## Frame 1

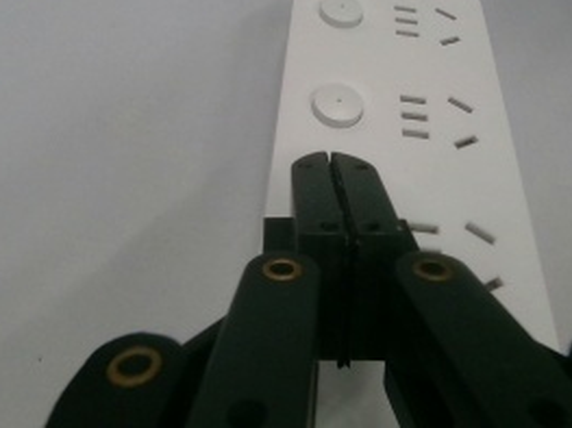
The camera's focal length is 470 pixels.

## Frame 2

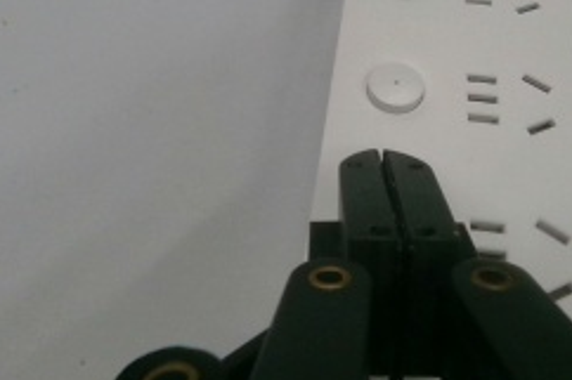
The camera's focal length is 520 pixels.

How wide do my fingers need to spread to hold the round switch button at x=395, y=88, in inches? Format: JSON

{"estimate_in": 0.6}

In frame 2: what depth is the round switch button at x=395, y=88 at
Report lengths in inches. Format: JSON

{"estimate_in": 5.0}

